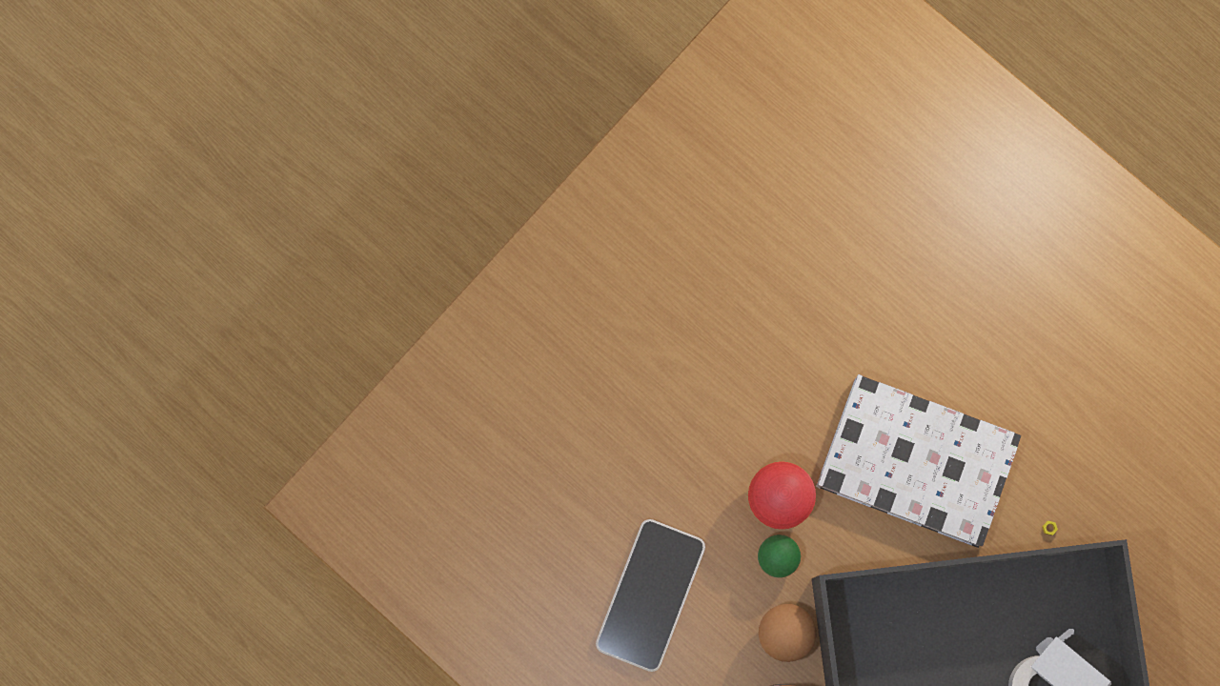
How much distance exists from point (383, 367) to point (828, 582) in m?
0.903

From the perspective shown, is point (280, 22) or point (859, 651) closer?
point (859, 651)

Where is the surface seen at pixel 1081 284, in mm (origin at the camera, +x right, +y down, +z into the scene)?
(483, -60, 2041)

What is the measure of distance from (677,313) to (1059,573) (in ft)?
1.520

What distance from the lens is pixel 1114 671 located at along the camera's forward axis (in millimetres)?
1976

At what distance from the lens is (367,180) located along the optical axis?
2736 mm

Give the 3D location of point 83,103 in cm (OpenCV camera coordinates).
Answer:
(-72.8, -33.1, 275.3)

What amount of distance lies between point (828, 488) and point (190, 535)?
1037mm

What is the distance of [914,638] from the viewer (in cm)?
198.1

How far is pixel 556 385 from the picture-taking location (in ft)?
6.639

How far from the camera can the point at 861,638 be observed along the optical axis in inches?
77.99

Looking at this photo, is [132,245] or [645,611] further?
[132,245]

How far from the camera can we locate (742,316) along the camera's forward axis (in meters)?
2.035

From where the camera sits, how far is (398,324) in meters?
2.705

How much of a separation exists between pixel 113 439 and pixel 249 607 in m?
0.293

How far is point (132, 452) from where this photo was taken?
2677 millimetres
